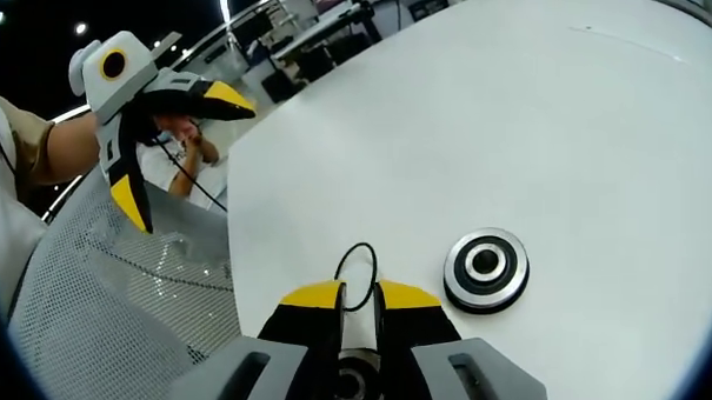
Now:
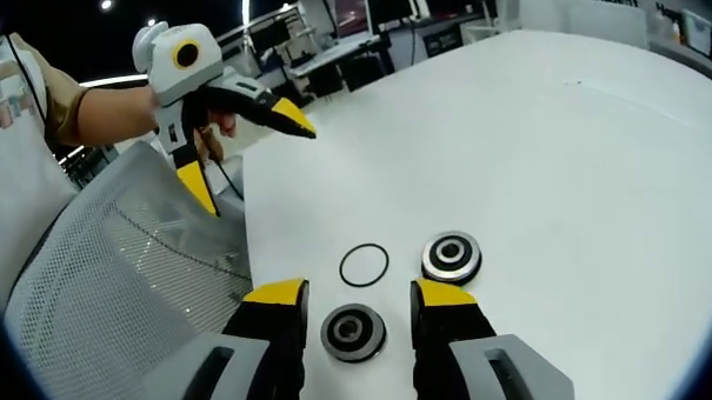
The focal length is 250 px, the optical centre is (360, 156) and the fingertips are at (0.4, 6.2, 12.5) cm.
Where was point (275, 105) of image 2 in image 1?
[208, 90]
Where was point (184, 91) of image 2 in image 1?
[120, 103]
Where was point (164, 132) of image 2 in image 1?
[103, 151]
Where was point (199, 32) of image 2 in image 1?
[124, 39]
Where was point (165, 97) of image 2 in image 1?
[103, 114]
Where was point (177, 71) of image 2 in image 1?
[107, 84]
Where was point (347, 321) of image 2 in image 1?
[348, 375]
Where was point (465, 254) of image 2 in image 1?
[507, 265]
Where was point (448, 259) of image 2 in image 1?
[485, 275]
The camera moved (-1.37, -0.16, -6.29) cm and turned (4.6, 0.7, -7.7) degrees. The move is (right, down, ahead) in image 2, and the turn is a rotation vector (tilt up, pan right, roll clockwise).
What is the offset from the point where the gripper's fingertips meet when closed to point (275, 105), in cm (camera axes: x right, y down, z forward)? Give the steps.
Match in image 1: (208, 90)
Lens distortion: too large to triangulate
Depth by eye ≈ 21.5 cm
Right of the camera ≈ -7.7 cm
Down from the camera ≈ -4.7 cm
Offset = (right, down, depth) - fingertips = (-7.7, -4.7, 21.5) - (0.4, 6.2, 12.5) = (-8.1, -10.9, 9.0) cm
Is that point where the fingertips would close? no
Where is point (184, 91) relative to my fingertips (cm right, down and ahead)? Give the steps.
Match in image 1: (120, 103)
Lens distortion: too large to triangulate
Depth by eye ≈ 18.7 cm
Right of the camera ≈ -16.6 cm
Down from the camera ≈ -6.2 cm
Offset = (right, down, depth) - fingertips = (-16.6, -6.2, 18.7) - (0.4, 6.2, 12.5) = (-17.0, -12.4, 6.2) cm
Is that point where the fingertips would close? no
